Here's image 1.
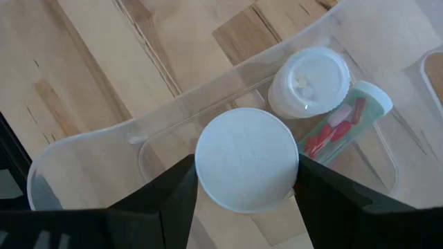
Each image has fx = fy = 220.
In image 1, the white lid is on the right.
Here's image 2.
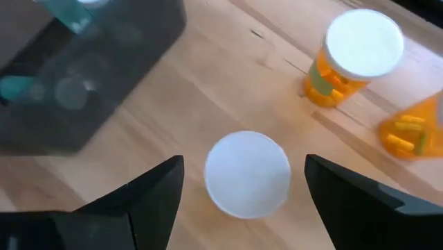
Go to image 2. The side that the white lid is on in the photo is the right.
